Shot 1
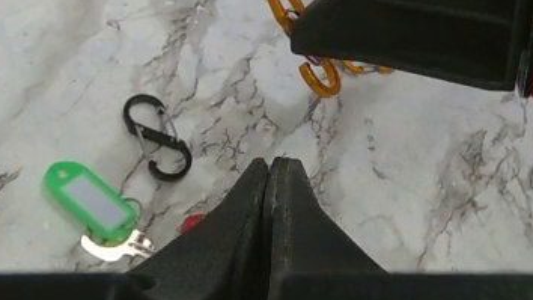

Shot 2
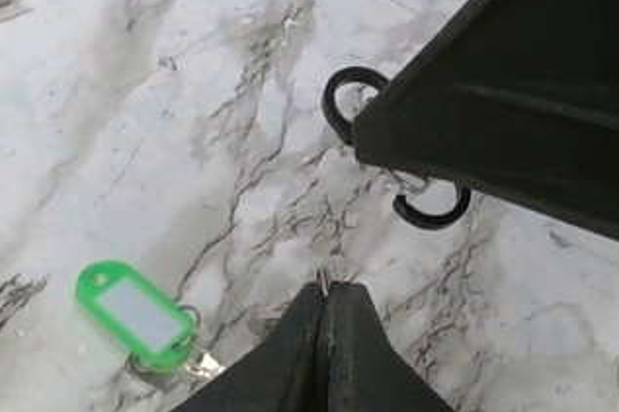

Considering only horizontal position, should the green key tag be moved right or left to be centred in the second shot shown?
right
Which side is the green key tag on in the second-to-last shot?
left
